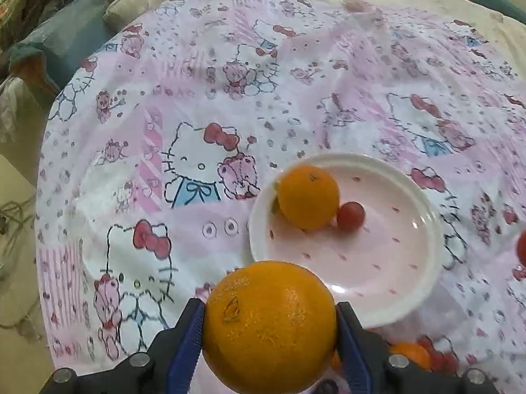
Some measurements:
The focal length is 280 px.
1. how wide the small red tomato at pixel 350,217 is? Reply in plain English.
My estimate is 1.2 in.
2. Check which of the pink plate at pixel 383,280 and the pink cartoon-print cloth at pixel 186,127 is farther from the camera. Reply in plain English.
That's the pink cartoon-print cloth.
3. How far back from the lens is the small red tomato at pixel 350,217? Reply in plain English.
That's 10.6 in.
